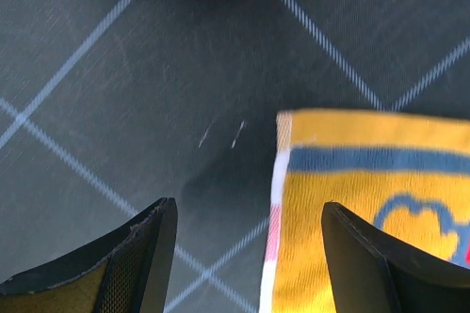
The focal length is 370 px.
Sideways move to line up with the patchwork towel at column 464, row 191, please.
=> Right by 9.7 centimetres.
